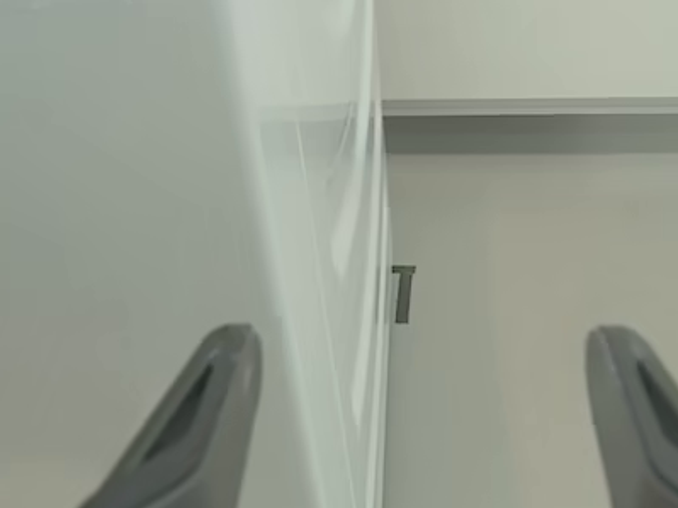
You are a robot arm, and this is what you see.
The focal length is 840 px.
* **depth to the surface at x=631, y=7:** 79 cm
* **viewer distance to the surface at x=512, y=48:** 83 cm
* **closer to viewer the surface at x=595, y=82 vs the surface at x=542, y=403:** The surface at x=542, y=403
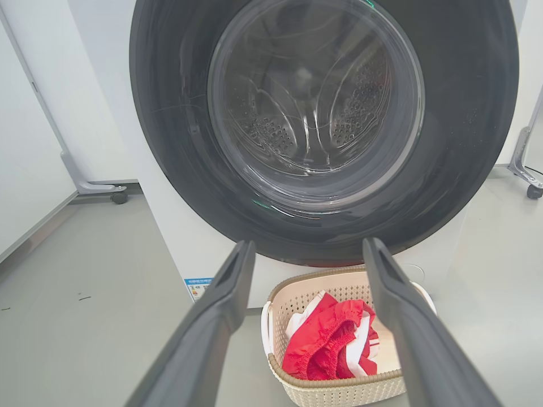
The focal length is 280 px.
* **depth to the surface at x=53, y=217:** 116 cm
* **viewer distance to the surface at x=169, y=23:** 33 cm
* **closer to viewer the surface at x=8, y=212 vs the surface at x=61, y=140:** The surface at x=8, y=212
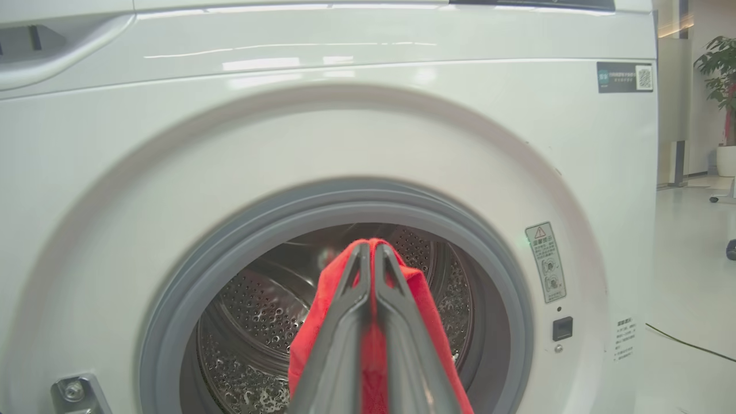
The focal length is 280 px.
* **depth to the surface at x=309, y=180:** 19 cm
* **viewer distance to the surface at x=183, y=181:** 18 cm
* **closer to viewer the surface at x=331, y=83 vs the surface at x=605, y=148:** The surface at x=331, y=83
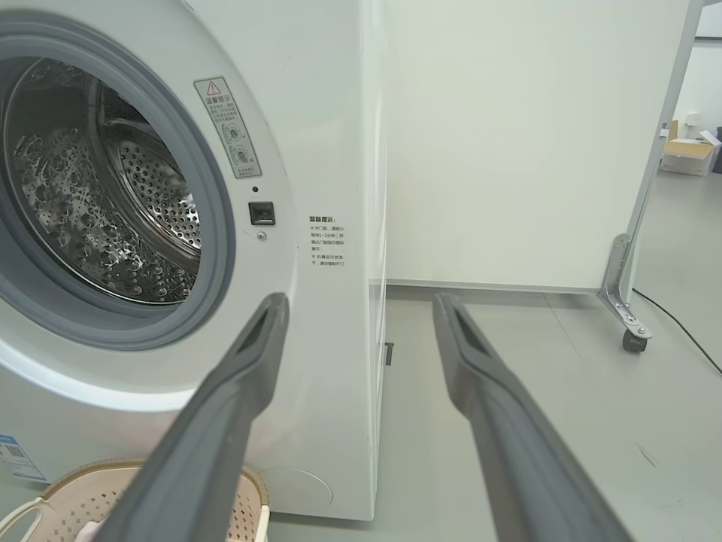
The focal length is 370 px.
* **depth to the surface at x=198, y=42:** 26 cm
* **viewer distance to the surface at x=684, y=193:** 201 cm
* **closer to viewer the surface at x=356, y=275 vs the surface at x=450, y=449:** The surface at x=356, y=275
